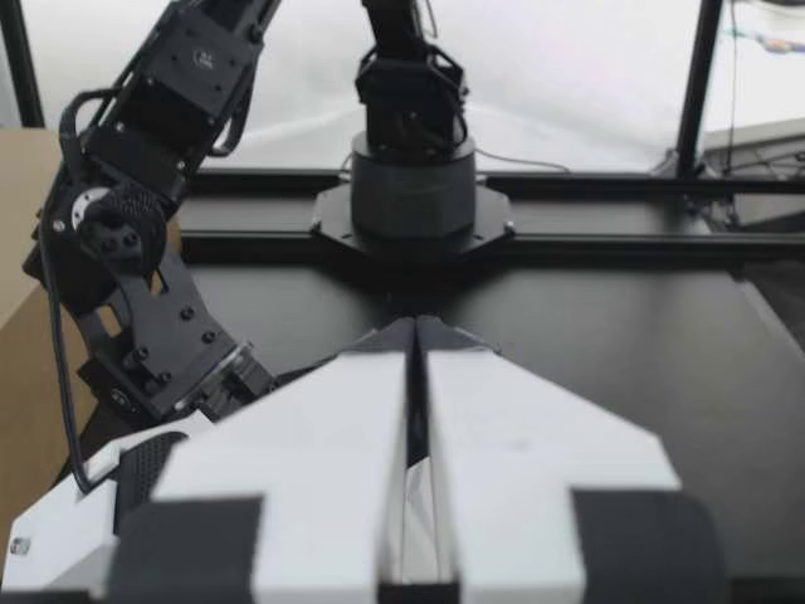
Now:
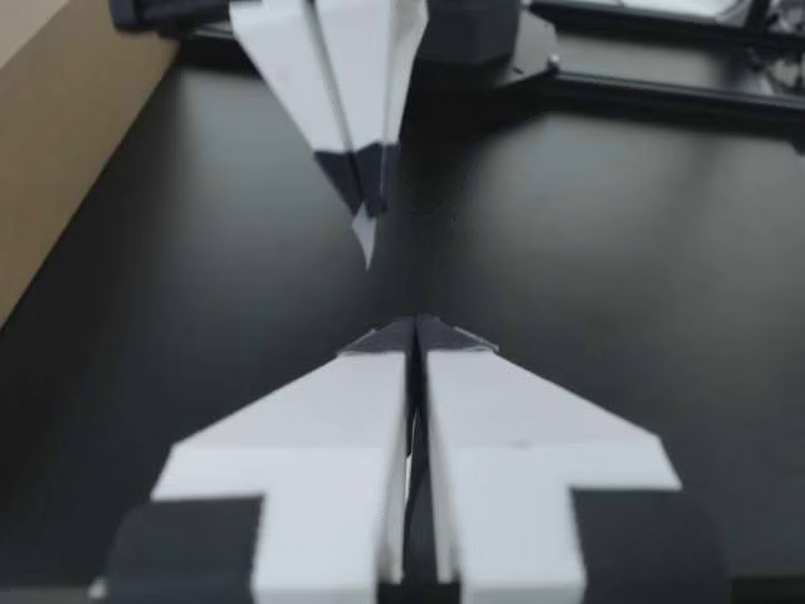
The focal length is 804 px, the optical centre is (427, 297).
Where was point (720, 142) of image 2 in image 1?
[667, 279]
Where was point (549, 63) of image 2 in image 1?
[505, 228]
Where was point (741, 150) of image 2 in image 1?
[687, 283]
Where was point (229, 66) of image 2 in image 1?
[225, 260]
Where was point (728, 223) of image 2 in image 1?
[682, 347]
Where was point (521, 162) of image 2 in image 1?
[492, 315]
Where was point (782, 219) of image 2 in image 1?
[731, 339]
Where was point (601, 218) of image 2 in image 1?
[568, 355]
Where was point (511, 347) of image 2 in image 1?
hidden
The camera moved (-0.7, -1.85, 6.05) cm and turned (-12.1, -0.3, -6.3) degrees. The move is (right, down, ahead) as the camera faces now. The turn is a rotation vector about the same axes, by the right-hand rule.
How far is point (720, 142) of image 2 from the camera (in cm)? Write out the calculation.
Same point in image 1: (667, 279)
Lens distortion: small
Without the rotation = (667, 279) rotated by (12.1, 0.3, 6.3) degrees = (687, 134)
Disparity in x = 687 − 720 = -33 px
Pixels from centre = 687 − 427 = 260 px
Depth = (focal length × move right − pixels from centre × move ahead) / disparity = (804 × (-0.7) − 260 × 6.05) / (-33) = (-562.8 − 1573) / (-33) = -2135.8 / (-33) = 64.7 cm
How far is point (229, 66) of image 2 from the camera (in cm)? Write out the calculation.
Same point in image 1: (225, 260)
Lens distortion: small
Without the rotation = (225, 260) rotated by (12.1, 0.3, 6.3) degrees = (237, 63)
Disparity in x = 237 − 229 = 8 px, too small to triangulate
Estimated depth ≈ 66.9 cm
